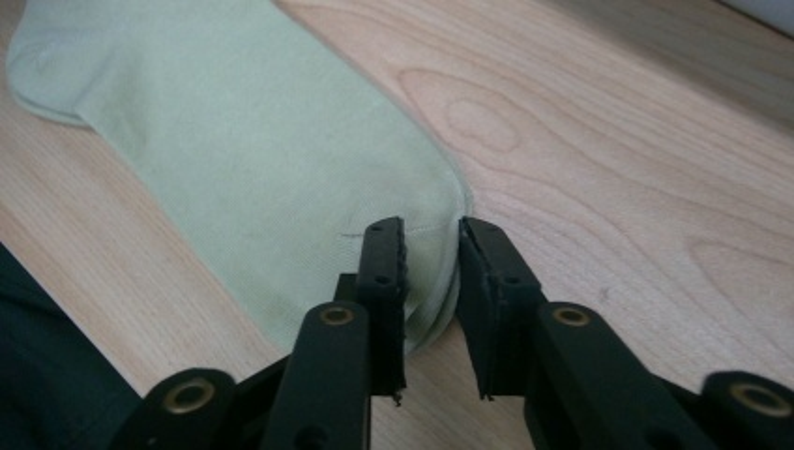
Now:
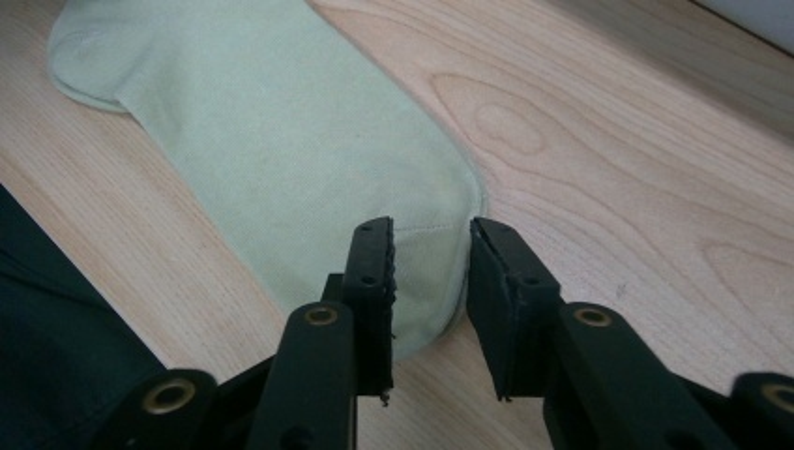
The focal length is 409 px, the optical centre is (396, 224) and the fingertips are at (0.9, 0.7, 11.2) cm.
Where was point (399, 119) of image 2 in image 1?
[372, 116]
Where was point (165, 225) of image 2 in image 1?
[130, 240]
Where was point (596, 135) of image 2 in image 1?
[574, 129]
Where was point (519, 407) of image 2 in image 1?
[501, 406]
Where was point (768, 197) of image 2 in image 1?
[761, 190]
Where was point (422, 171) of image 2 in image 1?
[397, 171]
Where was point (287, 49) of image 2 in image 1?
[252, 50]
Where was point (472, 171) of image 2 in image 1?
[453, 169]
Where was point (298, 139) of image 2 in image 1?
[267, 144]
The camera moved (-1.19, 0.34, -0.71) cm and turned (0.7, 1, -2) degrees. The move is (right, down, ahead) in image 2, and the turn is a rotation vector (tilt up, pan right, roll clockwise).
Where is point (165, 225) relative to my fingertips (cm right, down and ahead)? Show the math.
Match in image 1: (130, 240)
Lens distortion: small
With the camera's turn undone = (130, 240) rotated by (-0.7, -1, 2) degrees = (119, 236)
Shift in x = 119 - 165 = -46 px
Pixels from centre = 119 - 396 = -277 px
Depth = (focal length × move right - pixels from centre × move ahead) / shift = (409 × (-1.19) - (-277) × (-0.71)) / (-46) = (-486.71 - 196.67) / (-46) = -683.38 / (-46) = 14.9 cm
Right of the camera = (x - centre x) × depth / focal length = (165 - 396) × 14.9 / 409 = -8.4 cm
Down from the camera = (y - centre y) × depth / focal length = (225 - 224) × 14.9 / 409 = 0.0 cm
From the fingertips = (right, down, depth) - fingertips = (-8.4, 0.0, 14.9) - (0.9, 0.7, 11.2) = (-9.3, -0.7, 3.7) cm
Between the fingers? no
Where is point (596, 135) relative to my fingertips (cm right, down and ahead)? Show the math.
Match in image 1: (574, 129)
Lens distortion: small
With the camera's turn undone = (574, 129) rotated by (-0.7, -1, 2) degrees = (568, 141)
Shift in x = 568 - 596 = -28 px
Pixels from centre = 568 - 396 = 172 px
Depth = (focal length × move right - pixels from centre × move ahead) / shift = (409 × (-1.19) - 172 × (-0.71)) / (-28) = (-486.71 - (-122.12)) / (-28) = -364.59 / (-28) = 13.0 cm
Right of the camera = (x - centre x) × depth / focal length = (596 - 396) × 13.0 / 409 = 6.4 cm
Down from the camera = (y - centre y) × depth / focal length = (135 - 224) × 13.0 / 409 = -2.8 cm
From the fingertips = (right, down, depth) - fingertips = (6.4, -2.8, 13.0) - (0.9, 0.7, 11.2) = (5.5, -3.5, 1.8) cm
Between the fingers? no
